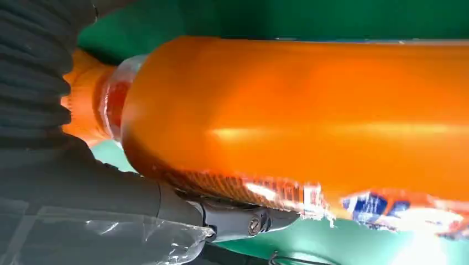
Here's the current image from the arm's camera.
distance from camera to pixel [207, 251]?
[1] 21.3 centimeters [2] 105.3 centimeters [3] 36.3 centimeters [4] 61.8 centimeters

[4]

